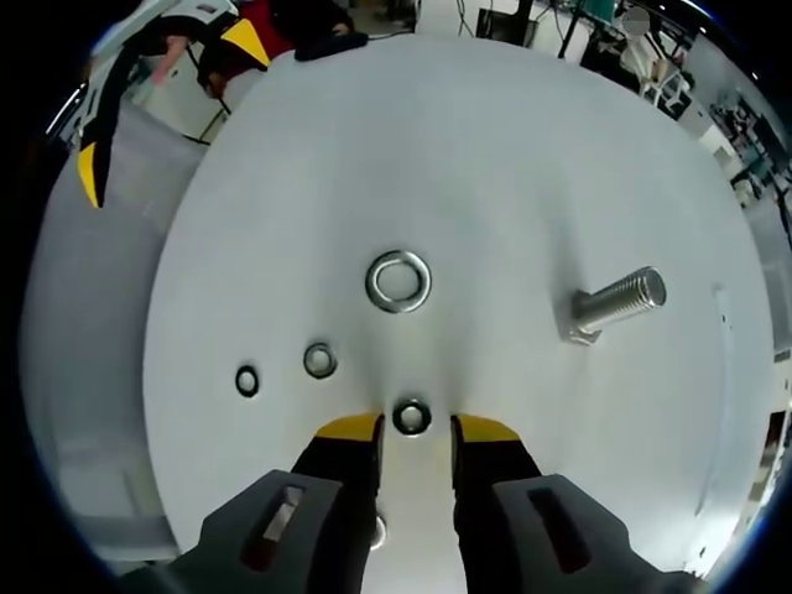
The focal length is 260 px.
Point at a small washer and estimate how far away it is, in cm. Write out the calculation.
Position in the image: (411, 416)
Edge pixels: (392, 417), (431, 417)
Apparent size = 431 - 392 = 39 px
Actual size ≈ 1.9 cm
Depth = focal length · actual size / apparent size = 260 · 1.9 / 39 = 12.7 cm
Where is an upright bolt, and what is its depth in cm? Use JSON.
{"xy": [613, 303], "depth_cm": 8.9}
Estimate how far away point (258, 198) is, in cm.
16.0
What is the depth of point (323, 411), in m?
0.12
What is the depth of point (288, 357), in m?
0.13
